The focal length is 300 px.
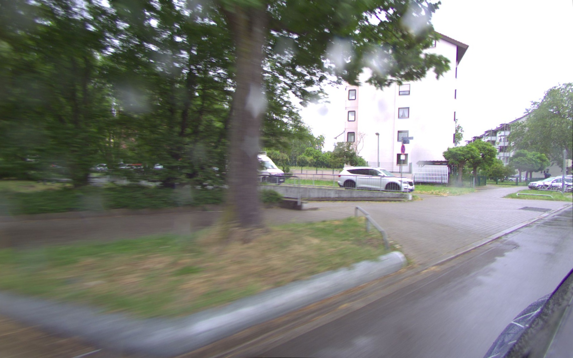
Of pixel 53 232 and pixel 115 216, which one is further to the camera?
pixel 115 216

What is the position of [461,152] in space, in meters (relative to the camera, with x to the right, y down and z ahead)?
(17.23, -2.14, 28.47)

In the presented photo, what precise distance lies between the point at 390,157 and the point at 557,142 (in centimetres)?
5043

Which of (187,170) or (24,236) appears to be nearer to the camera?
(24,236)

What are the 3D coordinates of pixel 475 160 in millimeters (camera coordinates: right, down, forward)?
(21988, -1691, 33762)

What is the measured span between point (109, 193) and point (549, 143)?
81051 mm

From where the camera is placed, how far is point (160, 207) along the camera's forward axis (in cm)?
859

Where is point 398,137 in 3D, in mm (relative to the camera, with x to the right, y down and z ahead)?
(14290, -4562, 36412)

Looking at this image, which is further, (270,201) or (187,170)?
(270,201)

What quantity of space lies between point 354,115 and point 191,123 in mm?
31989

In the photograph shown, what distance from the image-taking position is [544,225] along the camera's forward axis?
9.13m

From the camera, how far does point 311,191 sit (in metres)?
19.6

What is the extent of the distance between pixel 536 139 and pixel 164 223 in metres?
83.4

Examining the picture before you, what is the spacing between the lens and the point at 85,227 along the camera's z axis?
641 centimetres

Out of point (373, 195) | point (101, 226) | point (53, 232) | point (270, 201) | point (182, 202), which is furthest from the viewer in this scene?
point (373, 195)

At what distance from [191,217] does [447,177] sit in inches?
1149

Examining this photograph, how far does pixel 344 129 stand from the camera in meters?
39.8

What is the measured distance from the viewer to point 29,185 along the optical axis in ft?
50.0

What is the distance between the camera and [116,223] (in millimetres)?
6934

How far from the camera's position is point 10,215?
6584 mm

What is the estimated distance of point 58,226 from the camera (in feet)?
20.8

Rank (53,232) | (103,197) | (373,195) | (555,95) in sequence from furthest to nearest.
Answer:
(555,95) > (373,195) > (103,197) > (53,232)

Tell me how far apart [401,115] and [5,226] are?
37761 millimetres
